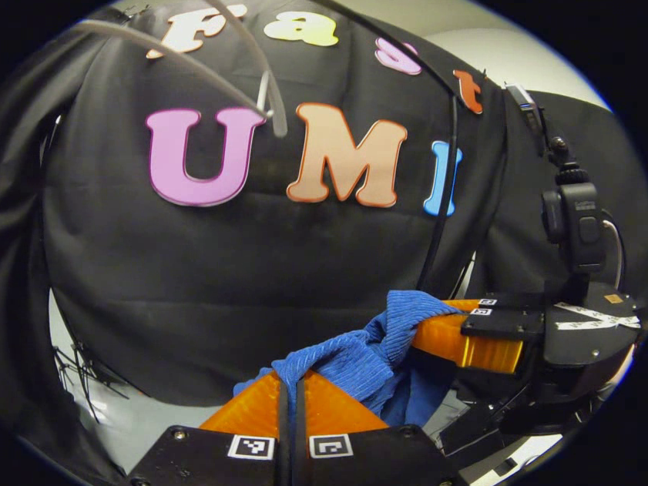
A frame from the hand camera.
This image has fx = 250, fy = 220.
depth check: the spot at pixel <196, 383> vs the spot at pixel <213, 118>, which is farther
The spot at pixel <196, 383>.
What depth would a depth sensor at the camera report for the spot at pixel <301, 253> in millimeters? Roughly is fine. Say it as you would aloud.
Six hundred twenty millimetres.
Taking 900 millimetres as the threshold, is the spot at pixel <226, 128> beyond it from the camera? True or false?
False.
